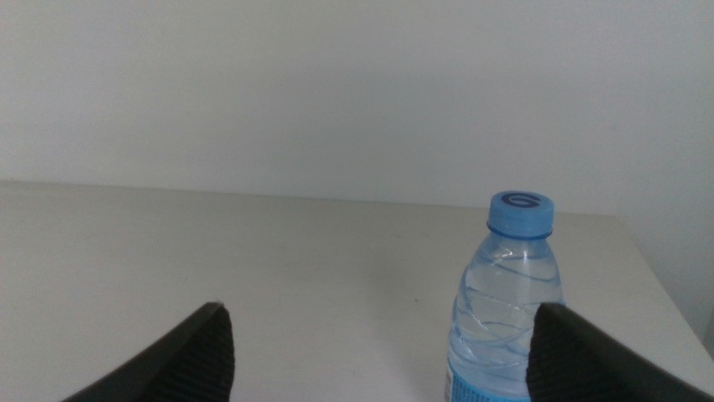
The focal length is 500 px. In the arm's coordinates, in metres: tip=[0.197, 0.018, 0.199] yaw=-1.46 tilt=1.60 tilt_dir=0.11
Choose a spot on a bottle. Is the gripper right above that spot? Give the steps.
Bottle: at (504, 307)
Spot straight below the gripper: below the picture
Error right in the picture ≈ 0.065 m
Error up in the picture ≈ 0.119 m
Picture right, in the arm's axes = (cos(yaw), sin(yaw)) = (cos(-1.46), sin(-1.46)) = (0.111, -0.994)
Picture up, in the arm's axes = (-sin(yaw), cos(yaw)) = (0.994, 0.111)
Move = error right · picture right + error up · picture up = 0.065 · (0.111, -0.994) + 0.119 · (0.994, 0.111) = (0.126, -0.051) m
New position = tip + move = (0.197, 0.018) + (0.126, -0.051) = (0.323, -0.033) m
Distance to move = √(0.126² + (-0.051)²) = 0.136 m
Lined up (within 0.02 m)? 0.136 ≥ 0.02, so no
